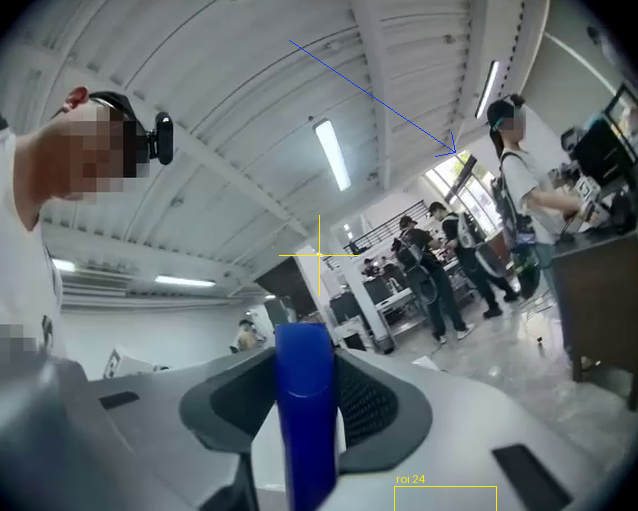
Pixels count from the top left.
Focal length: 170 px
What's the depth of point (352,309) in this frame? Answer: Looks like 3.25 m.
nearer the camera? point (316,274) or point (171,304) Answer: I'd say point (171,304).
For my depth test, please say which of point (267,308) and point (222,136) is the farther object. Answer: Farther: point (267,308)
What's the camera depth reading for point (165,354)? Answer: Maybe 2.16 m.
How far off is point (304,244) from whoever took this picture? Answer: Depth: 3.64 m.
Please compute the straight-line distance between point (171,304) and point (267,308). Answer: Straight line: 2.15 m.
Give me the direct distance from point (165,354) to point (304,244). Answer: 3.67 m or so.
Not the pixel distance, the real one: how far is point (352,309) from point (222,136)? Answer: Roughly 3.37 m.
